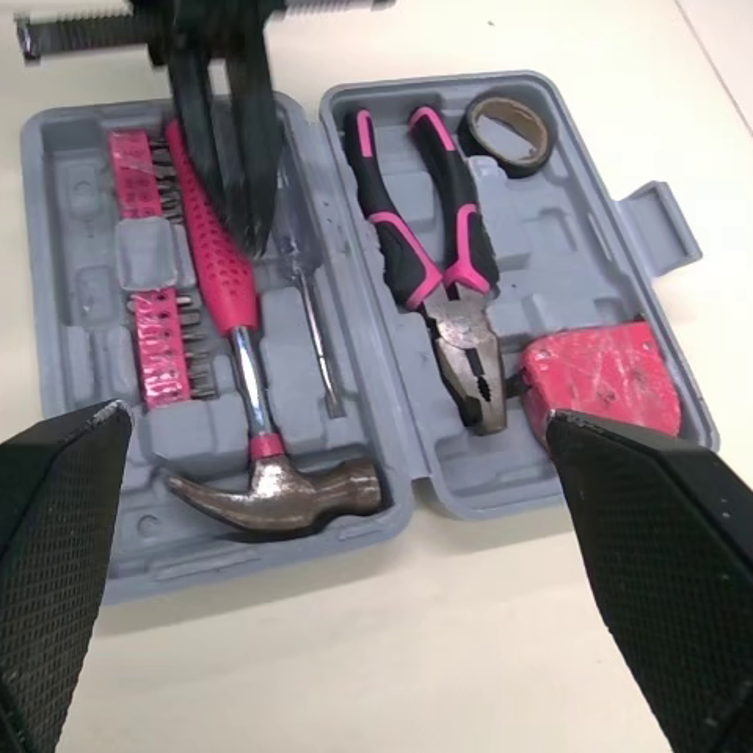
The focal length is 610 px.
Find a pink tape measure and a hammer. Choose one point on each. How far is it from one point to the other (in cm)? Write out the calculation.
Pink tape measure: pixel (601, 383), depth ≈ 24.1 cm
Hammer: pixel (250, 408), depth ≈ 22.4 cm
Offset in the image plane ≈ 13.9 cm
Depth offset = 24.1 - 22.4 = 1.7 cm
Total distance = sqrt(offset in the image plane^2 + depth offset^2) = sqrt(13.9^2 + 1.7^2) = 14.0 cm
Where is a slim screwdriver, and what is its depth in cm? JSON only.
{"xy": [320, 347], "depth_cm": 23.6}
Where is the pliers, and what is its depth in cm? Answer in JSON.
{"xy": [466, 342], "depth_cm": 24.4}
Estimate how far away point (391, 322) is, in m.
0.24
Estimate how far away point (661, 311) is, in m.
0.25
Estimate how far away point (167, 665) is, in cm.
20.6
